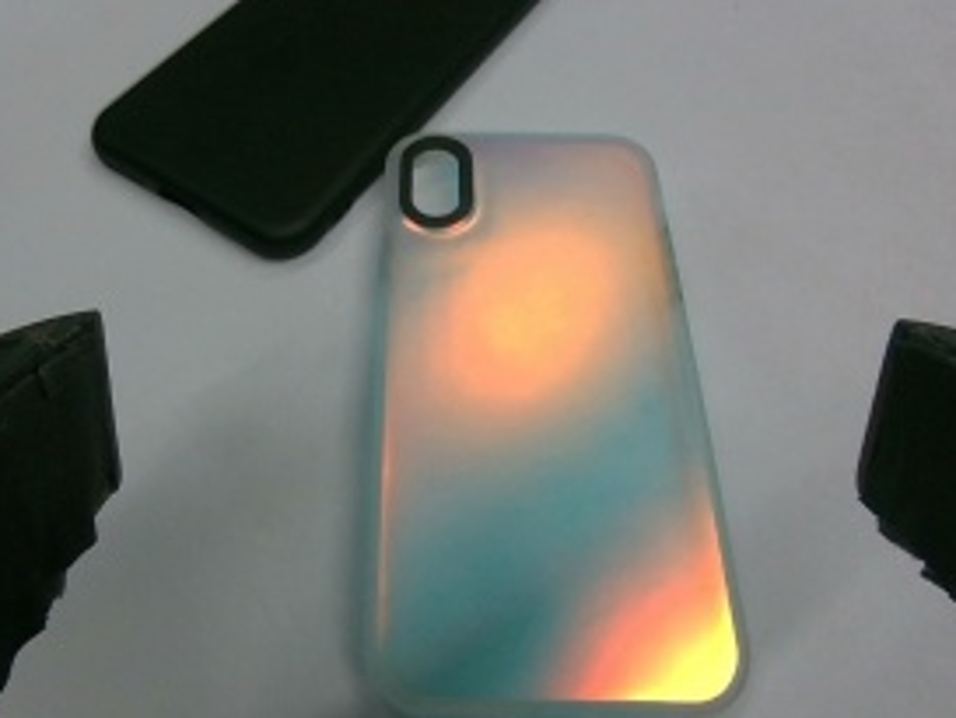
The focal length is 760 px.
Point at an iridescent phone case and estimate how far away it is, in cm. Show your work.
Location: (551, 429)
Edge pixels: (365, 427), (705, 427)
Apparent span = 705 − 365 = 340 px
Real span ≈ 7.9 cm
Distance from the camera = focal length × real span ÷ apparent span = 760 × 7.9 ÷ 340 = 17.7 cm
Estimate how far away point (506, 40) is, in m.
0.247
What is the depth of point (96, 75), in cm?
23.6
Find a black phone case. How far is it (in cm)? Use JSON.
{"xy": [330, 61], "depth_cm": 22.6}
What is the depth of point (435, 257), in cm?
19.5
